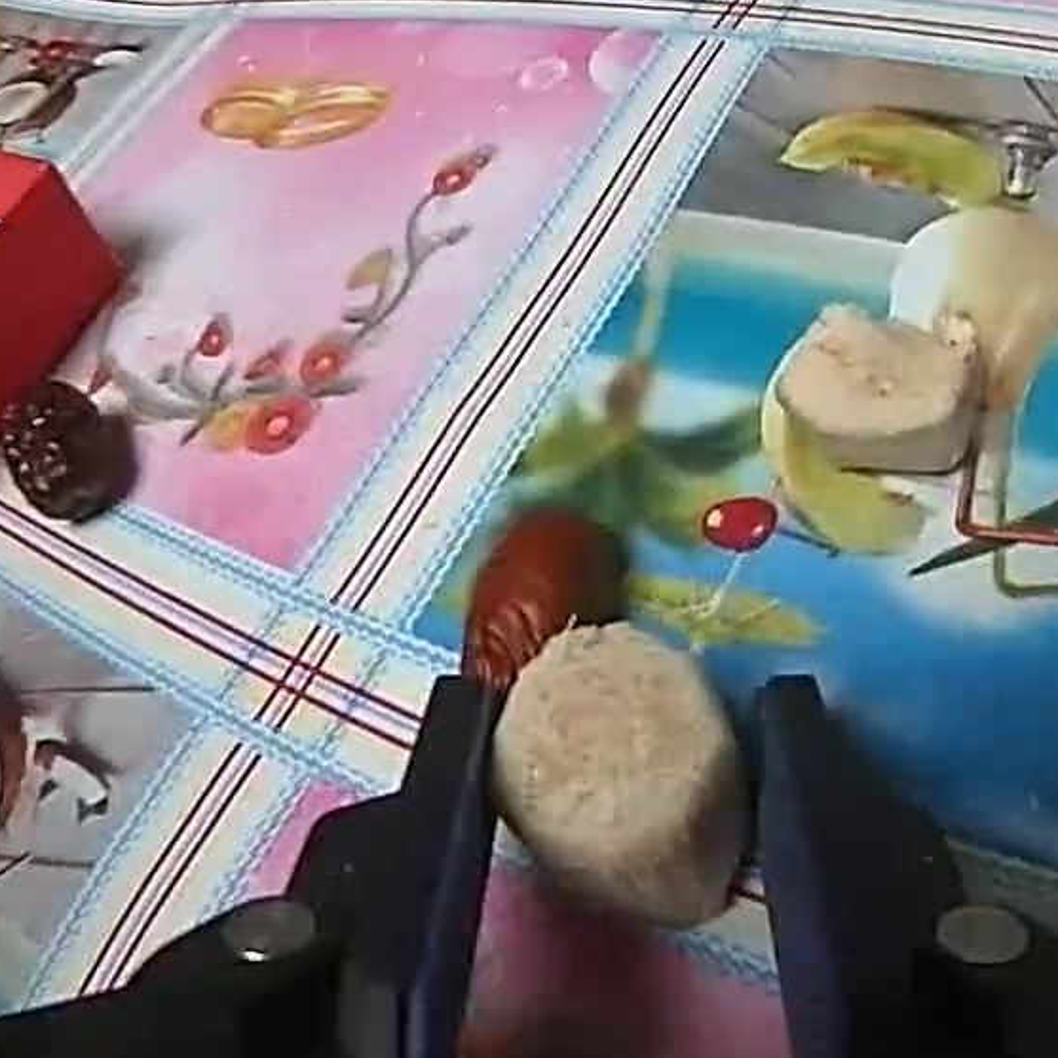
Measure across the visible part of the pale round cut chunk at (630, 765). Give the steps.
Physical size ≈ 2.7 cm
Edge pixels: (583, 904), (672, 645)
Apparent size = √((672 − 583)² + (904 − 645)²) = 274 px
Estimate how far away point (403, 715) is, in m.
0.143
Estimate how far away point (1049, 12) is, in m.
0.197
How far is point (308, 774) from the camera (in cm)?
14.0
